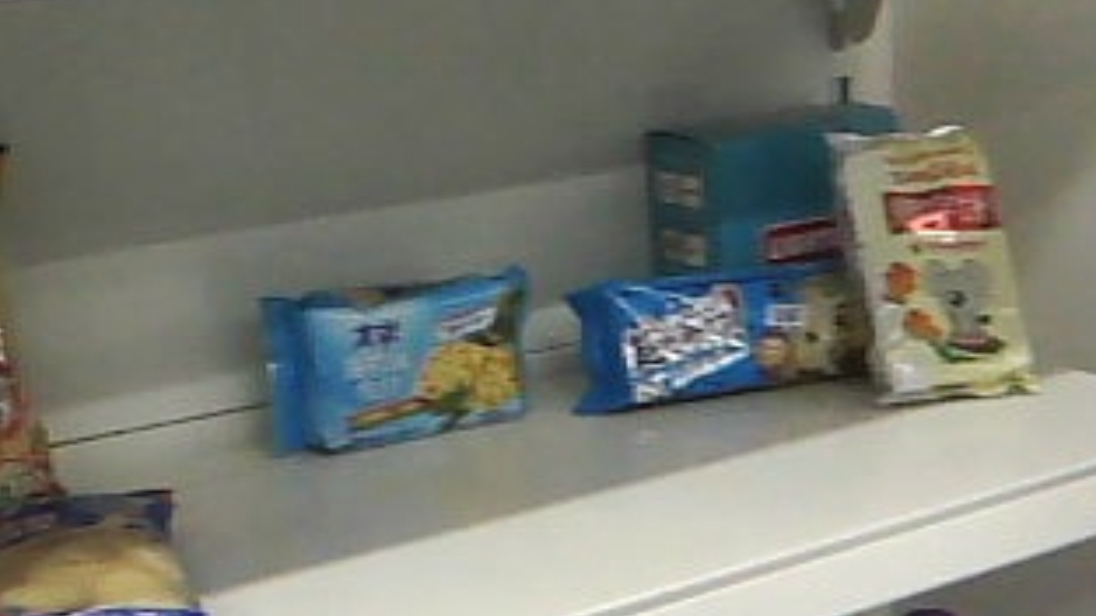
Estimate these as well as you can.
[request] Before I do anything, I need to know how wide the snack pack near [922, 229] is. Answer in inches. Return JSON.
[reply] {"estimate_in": 3.6}
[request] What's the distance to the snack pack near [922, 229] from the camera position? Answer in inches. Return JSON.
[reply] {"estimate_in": 37.9}
